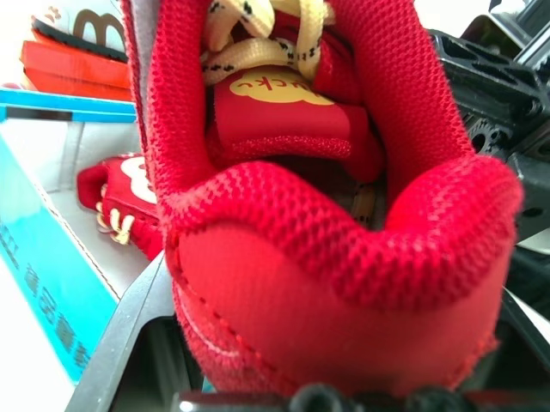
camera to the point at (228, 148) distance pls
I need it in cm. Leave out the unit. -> 6.1
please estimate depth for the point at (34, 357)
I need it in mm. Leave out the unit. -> 167
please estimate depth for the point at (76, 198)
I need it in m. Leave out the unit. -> 0.244
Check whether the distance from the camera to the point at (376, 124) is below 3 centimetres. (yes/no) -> No
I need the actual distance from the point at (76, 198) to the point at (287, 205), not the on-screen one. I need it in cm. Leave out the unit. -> 24.3
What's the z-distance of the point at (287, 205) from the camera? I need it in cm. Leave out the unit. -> 5.0
